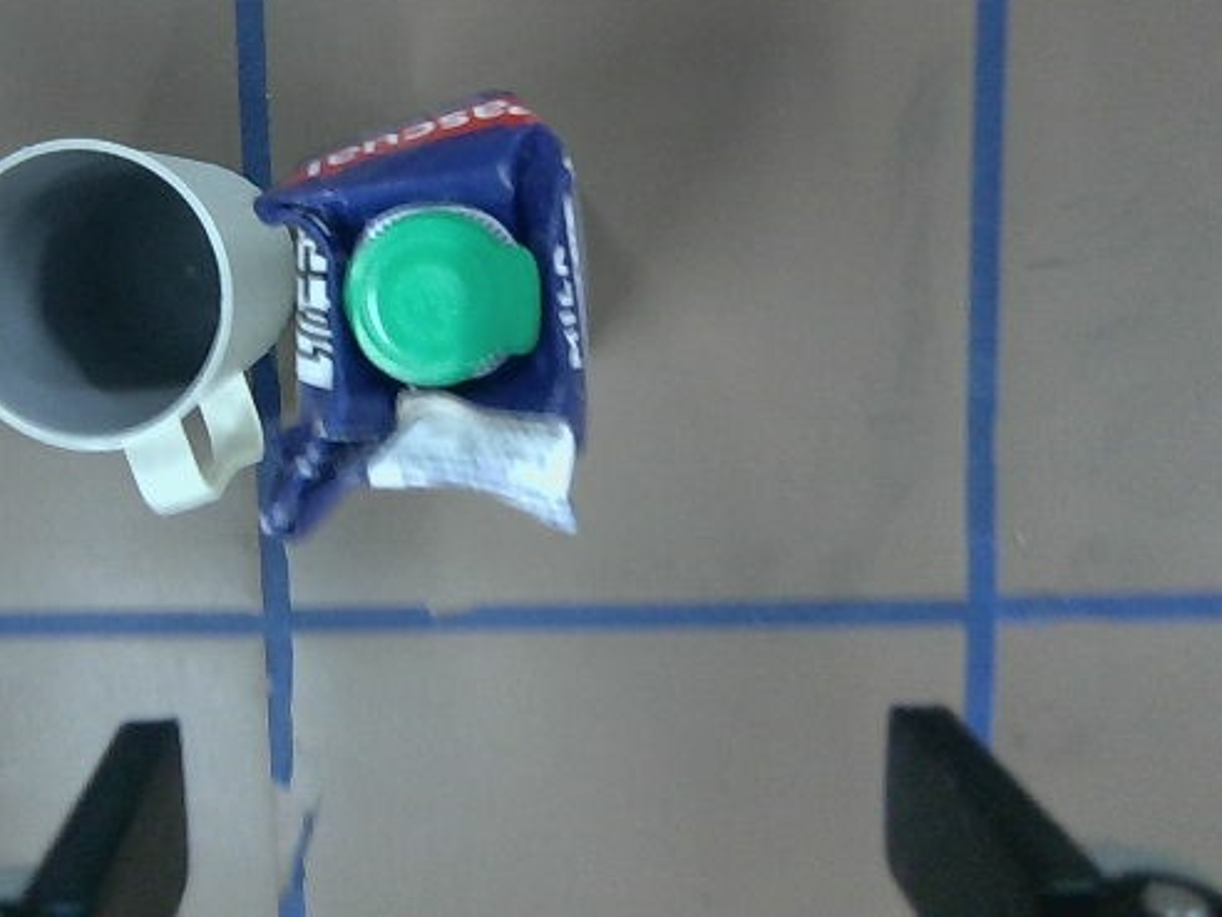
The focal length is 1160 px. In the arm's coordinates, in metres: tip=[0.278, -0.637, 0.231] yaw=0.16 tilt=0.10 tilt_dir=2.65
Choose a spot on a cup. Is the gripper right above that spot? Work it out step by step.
Cup: pixel (115, 284)
Going straight down, the gripper lands at: (534, 452)
Gap right in the picture ≈ -0.141 m
Gap up in the picture ≈ 0.060 m
Picture right, in the arm's axes = (cos(yaw), sin(yaw)) = (cos(0.16), sin(0.16)) = (0.987, 0.159)
Picture up, in the arm's axes = (-sin(yaw), cos(yaw)) = (-0.159, 0.987)
Move = gap right · picture right + gap up · picture up = -0.141 · (0.987, 0.159) + 0.060 · (-0.159, 0.987) = (-0.149, 0.037) m
Target = tip + move = (0.278, -0.637) + (-0.149, 0.037) = (0.129, -0.600) m
Length of the move = √((-0.149)² + 0.037²) = 0.154 m
Lined up (within 0.02 m)? 0.154 ≥ 0.02, so no
